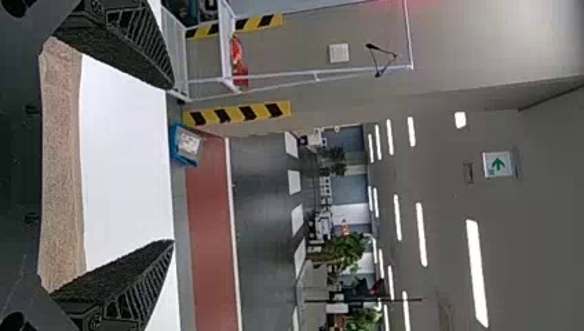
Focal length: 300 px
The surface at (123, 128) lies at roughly 0.40 m from the camera.
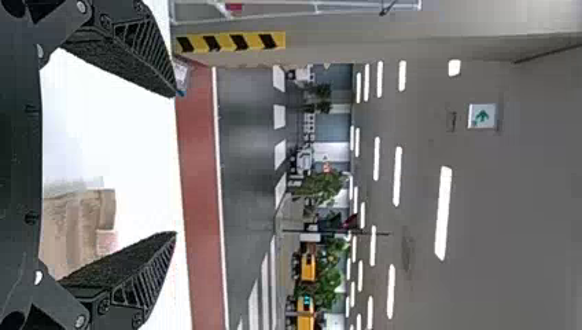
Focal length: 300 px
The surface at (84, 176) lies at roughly 0.31 m from the camera.
